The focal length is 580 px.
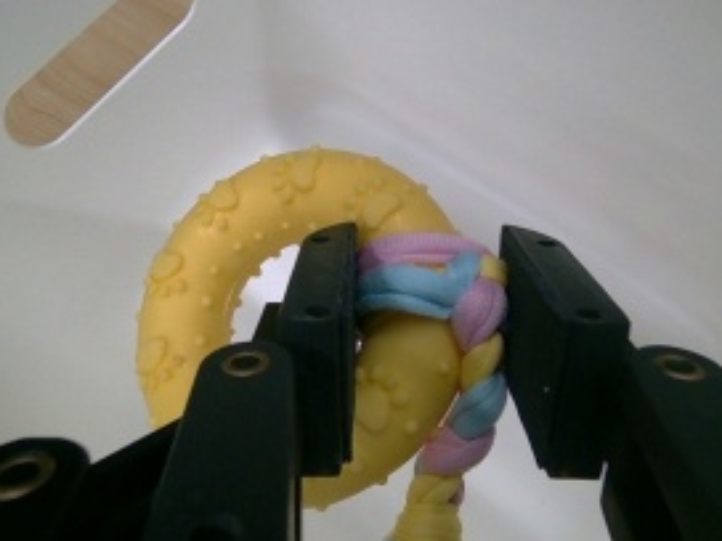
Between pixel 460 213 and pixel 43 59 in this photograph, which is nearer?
pixel 43 59

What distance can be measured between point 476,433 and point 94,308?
0.612 ft

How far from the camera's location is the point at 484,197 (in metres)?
0.261

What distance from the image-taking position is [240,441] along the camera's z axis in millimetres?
58

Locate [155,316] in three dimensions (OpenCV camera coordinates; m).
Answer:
(-0.037, 0.008, 0.105)

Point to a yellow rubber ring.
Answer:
(218, 266)

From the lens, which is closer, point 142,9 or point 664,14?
point 664,14

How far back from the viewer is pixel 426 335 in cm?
9.3

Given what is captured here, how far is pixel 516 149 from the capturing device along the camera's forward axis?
0.778ft

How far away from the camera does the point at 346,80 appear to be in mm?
271

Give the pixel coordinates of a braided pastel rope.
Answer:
(457, 322)

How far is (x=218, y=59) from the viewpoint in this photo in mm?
236

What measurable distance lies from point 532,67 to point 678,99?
1.95 inches

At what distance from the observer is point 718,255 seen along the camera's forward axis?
0.203 meters

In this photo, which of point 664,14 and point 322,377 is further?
point 664,14

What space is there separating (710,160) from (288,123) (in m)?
0.186

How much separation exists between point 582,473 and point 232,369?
0.050m

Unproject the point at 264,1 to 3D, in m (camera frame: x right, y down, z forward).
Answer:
(-0.039, -0.109, 0.230)

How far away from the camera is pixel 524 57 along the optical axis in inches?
7.65
